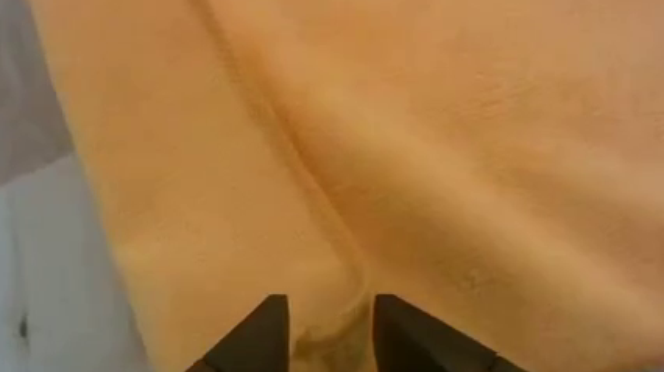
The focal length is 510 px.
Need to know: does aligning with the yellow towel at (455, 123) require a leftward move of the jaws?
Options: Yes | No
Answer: No
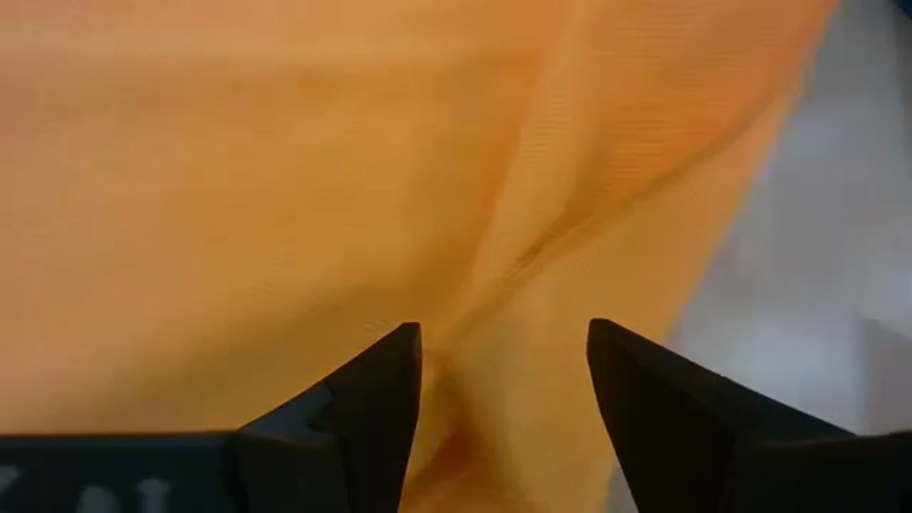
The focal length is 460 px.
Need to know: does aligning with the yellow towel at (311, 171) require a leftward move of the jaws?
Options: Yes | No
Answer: Yes
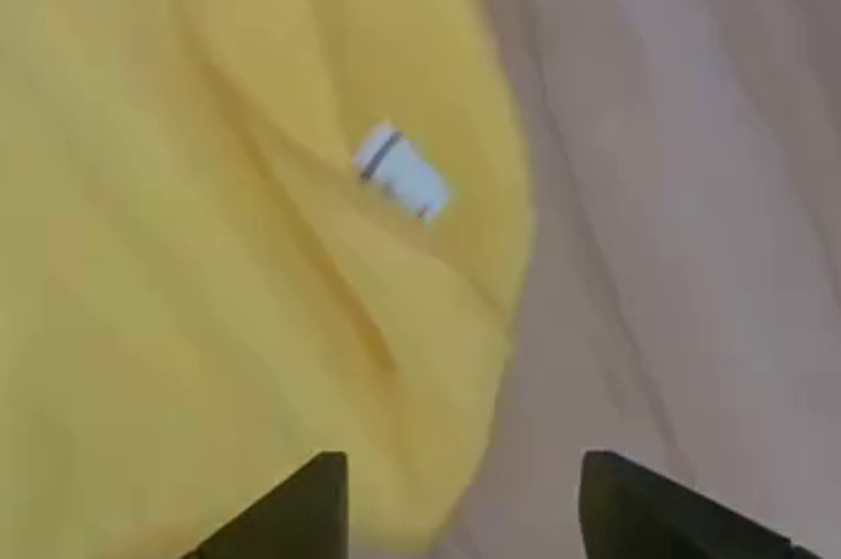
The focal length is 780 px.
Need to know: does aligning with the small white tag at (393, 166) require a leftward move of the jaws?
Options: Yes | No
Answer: Yes
